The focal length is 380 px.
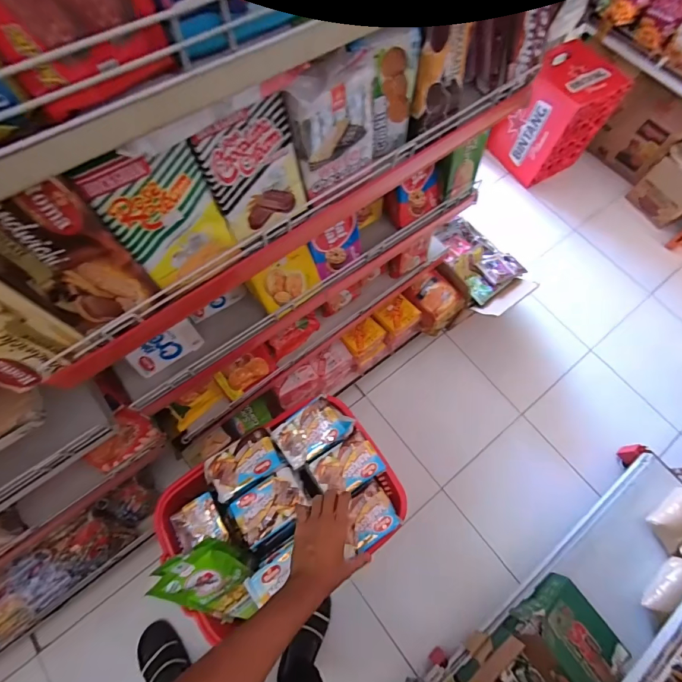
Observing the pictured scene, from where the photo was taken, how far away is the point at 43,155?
288mm

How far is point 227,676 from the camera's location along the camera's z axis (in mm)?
352

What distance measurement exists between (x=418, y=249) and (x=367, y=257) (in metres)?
0.282

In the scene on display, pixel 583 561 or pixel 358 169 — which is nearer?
pixel 358 169

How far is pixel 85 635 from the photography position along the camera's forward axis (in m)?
1.171

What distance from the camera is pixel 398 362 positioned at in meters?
1.358

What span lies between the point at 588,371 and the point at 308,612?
1407 millimetres

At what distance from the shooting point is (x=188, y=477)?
2.279 ft

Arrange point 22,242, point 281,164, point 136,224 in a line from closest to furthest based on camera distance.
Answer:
point 22,242, point 136,224, point 281,164

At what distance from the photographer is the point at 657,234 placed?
162.2 centimetres

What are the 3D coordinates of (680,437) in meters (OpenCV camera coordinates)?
(1.162, 0.330, 1.313)

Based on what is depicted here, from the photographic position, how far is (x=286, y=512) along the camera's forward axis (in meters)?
0.630

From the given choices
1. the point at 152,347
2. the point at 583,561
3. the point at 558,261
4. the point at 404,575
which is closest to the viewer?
the point at 152,347

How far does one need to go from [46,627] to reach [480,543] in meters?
1.252

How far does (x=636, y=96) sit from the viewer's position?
4.972 feet

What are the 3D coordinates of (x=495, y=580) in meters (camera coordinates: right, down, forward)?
(0.447, 0.692, 1.108)

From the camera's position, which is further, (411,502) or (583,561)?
(411,502)

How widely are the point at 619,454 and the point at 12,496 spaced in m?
1.586

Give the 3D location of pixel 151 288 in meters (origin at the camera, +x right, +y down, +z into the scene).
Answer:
(-0.227, -0.063, 0.461)

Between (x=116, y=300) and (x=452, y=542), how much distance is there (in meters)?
1.175

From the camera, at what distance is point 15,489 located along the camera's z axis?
2.068ft

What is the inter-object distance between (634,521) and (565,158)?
144.5cm
